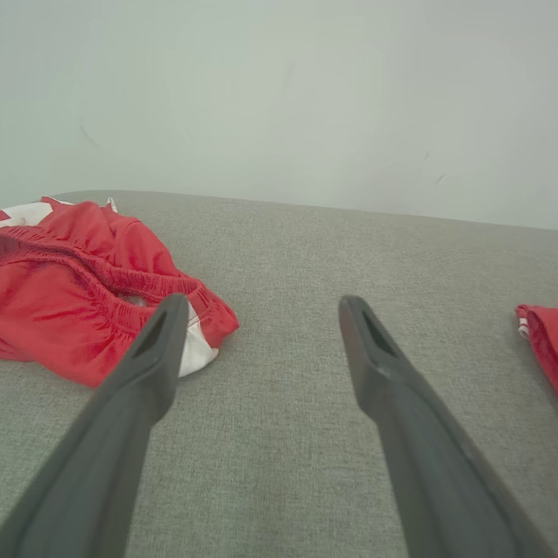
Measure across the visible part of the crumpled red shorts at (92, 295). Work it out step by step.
Actual span: about 11.2 cm
Endpoints: (31, 361), (152, 233)
Span in pixels = sqrt((152 - 31)^2 + (361 - 233)^2) = 176 px
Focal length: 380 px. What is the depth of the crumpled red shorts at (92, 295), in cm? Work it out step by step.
Depth = focal length * actual span / span in pixels = 380 * 11.2 / 176 = 24.2 cm
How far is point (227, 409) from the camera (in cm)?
21.0
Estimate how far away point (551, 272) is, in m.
0.342
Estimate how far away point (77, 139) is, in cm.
61.4
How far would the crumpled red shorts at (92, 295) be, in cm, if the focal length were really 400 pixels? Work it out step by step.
Depth = focal length * actual span / span in pixels = 400 * 11.2 / 176 = 25.5 cm
